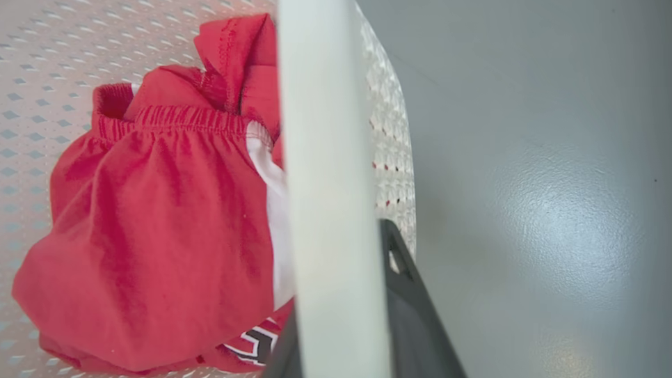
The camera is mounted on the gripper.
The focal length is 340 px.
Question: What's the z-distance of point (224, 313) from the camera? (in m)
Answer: 0.151 m

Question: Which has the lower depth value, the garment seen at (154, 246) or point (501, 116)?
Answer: the garment seen at (154, 246)

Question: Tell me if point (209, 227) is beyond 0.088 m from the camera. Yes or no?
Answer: yes

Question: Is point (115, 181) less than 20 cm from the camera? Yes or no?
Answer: yes

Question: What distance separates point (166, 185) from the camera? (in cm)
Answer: 15.4 cm

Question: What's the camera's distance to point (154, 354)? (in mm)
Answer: 149 mm

